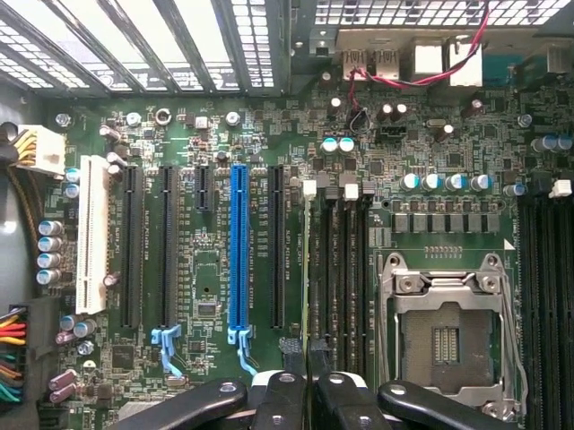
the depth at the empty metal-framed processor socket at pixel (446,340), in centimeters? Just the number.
19.6
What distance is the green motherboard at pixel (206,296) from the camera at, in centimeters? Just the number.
20.1
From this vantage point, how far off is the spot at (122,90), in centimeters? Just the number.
19.9
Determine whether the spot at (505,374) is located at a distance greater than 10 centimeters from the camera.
Yes
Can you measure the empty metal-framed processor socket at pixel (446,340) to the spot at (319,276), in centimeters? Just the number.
7.9
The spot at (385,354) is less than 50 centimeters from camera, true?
Yes
